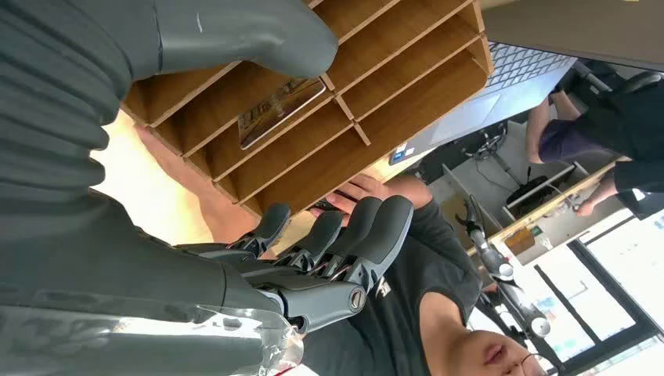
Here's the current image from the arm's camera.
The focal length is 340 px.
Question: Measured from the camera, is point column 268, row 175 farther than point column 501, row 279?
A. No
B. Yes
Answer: A

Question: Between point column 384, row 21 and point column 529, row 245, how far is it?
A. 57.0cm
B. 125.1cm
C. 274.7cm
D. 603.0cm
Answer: C

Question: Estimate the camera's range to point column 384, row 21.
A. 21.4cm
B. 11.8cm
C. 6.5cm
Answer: A

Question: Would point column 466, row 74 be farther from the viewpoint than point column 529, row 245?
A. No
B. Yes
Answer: A

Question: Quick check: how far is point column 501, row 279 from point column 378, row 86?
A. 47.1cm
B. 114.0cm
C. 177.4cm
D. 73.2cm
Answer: C

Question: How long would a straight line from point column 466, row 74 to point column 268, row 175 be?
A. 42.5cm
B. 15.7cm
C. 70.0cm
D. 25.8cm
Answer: B

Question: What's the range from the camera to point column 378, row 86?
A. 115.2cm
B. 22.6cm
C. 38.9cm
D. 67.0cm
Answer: B

